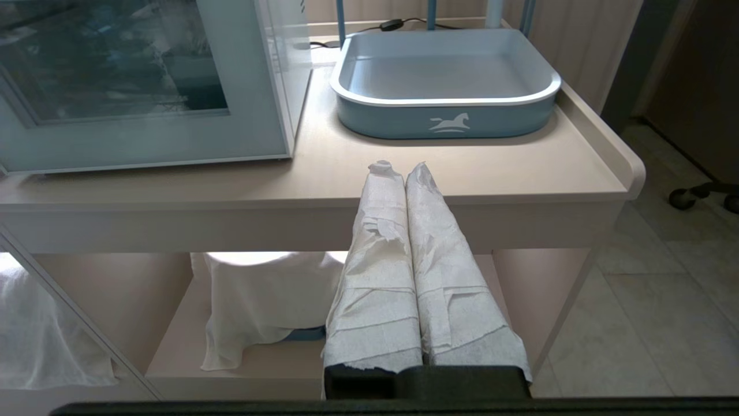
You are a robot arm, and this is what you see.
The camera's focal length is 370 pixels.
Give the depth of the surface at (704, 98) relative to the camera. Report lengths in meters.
1.830

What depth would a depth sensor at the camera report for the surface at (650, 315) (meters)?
1.300

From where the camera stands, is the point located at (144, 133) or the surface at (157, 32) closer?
surface at (157, 32)

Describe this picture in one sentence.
Two gripper fingers wrapped in pale tape point toward a light-coloured table that holds an empty blue-grey tray with a white horse logo and a pale blue-grey box-like object with a dark, glossy panel.

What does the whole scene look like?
A light-coloured table with a raised edge on the right holds an empty blue-grey tray at the back and a pale blue-grey box-like object with a dark, reflective panel on the left. Below the tabletop is an open shelf area where white cloth is draped over something, and a tiled floor with part of a black caster is visible on the right. Two gripper fingers wrapped in whitish tape reach in from the bottom with nothing between them.

